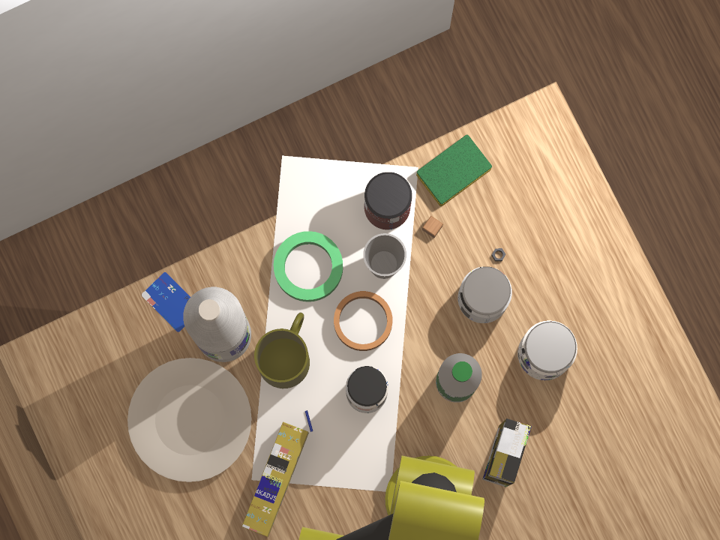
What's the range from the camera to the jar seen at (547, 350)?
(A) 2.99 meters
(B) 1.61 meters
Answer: (A)
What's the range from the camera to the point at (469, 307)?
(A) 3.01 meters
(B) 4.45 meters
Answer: (A)
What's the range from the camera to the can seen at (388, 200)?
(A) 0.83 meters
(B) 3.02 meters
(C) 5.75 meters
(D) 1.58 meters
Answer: (B)
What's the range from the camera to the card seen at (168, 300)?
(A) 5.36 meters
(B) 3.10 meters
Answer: (B)
